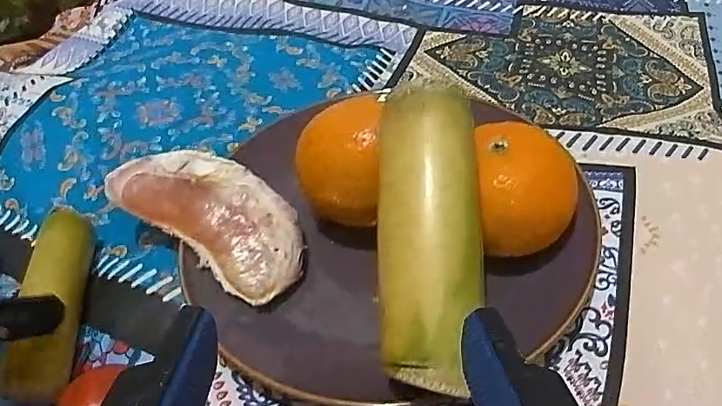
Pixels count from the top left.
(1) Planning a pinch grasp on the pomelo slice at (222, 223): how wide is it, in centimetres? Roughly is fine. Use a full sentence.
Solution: The pomelo slice at (222, 223) measures 5cm across.
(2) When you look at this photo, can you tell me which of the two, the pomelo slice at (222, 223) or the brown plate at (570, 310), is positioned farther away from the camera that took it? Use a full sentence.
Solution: Measured from the camera, the farther of the pomelo slice at (222, 223) and the brown plate at (570, 310) is the pomelo slice.
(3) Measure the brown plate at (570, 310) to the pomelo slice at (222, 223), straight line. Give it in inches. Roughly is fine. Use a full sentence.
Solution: The straight-line distance between the brown plate at (570, 310) and the pomelo slice at (222, 223) is 6in.
